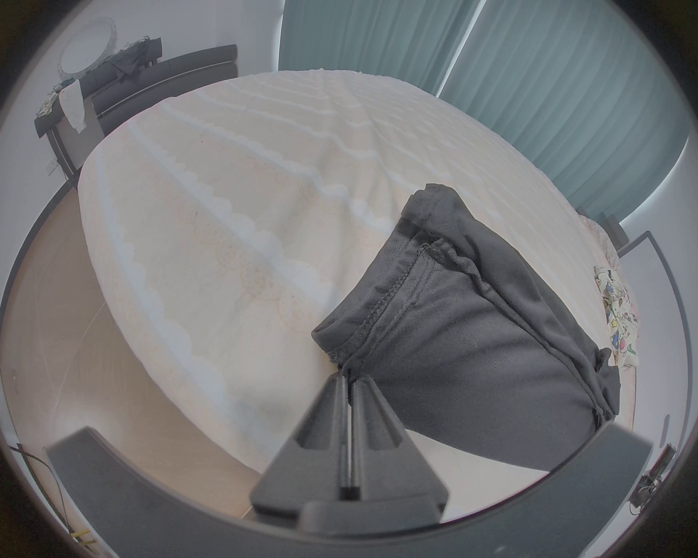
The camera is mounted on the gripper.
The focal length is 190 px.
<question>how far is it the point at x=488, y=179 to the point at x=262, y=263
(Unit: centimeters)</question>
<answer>38.4</answer>
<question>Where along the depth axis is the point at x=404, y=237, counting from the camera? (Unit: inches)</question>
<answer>5.1</answer>
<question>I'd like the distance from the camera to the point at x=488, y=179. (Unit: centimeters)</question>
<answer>26.7</answer>
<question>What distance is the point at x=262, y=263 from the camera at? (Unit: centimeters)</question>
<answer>11.0</answer>
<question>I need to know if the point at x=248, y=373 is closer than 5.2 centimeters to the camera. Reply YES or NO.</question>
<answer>NO</answer>
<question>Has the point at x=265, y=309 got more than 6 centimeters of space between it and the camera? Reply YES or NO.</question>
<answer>YES</answer>
